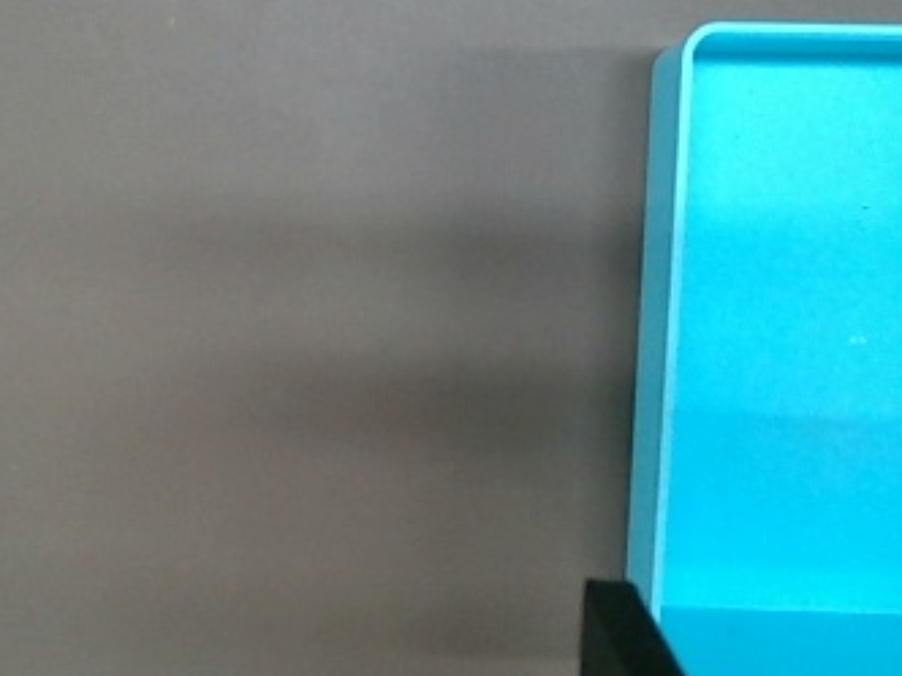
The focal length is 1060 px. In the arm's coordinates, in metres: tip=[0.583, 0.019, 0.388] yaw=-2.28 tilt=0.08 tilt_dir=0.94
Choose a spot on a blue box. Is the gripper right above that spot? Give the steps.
Blue box: pixel (661, 384)
Where the gripper would land: (381, 246)
Gap right in the image ≈ 0.130 m
Gap up in the image ≈ -0.053 m
Image right, in the arm's axes = (cos(yaw), sin(yaw)) = (cos(-2.28), sin(-2.28)) = (-0.651, -0.759)
Image up, in the arm's axes = (-sin(yaw), cos(yaw)) = (0.759, -0.651)
Move = gap right * image right + gap up * image up = 0.130 * (-0.651, -0.759) + (-0.053) * (0.759, -0.651) = (-0.125, -0.064) m
New position = tip + move = (0.583, 0.019) + (-0.125, -0.064) = (0.458, -0.045) m
Distance to move = sqrt((-0.125)^2 + (-0.064)^2) = 0.140 m
Lined up (within 0.02 m)? 0.140 >= 0.02, so no
